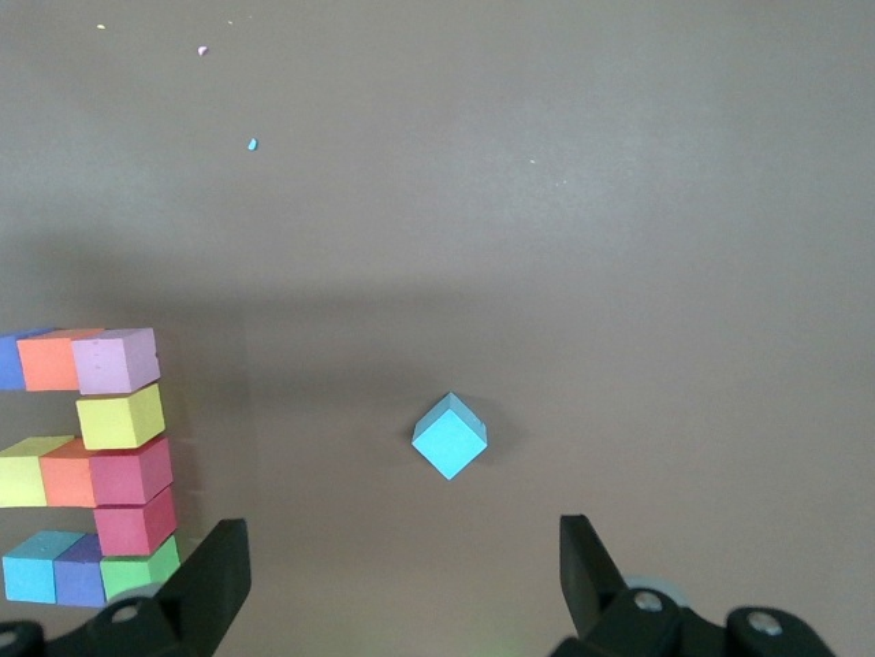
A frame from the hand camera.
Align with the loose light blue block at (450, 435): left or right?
Right.

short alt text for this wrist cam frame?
Colored blocks on a plain gray-brown surface

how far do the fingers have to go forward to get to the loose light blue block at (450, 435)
39.2 cm.

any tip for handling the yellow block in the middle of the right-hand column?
Don't yank it out, since it's touching other blocks and could shift them.

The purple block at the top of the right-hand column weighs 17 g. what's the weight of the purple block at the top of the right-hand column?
It weighs 17 g.

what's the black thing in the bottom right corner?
A gripper finger

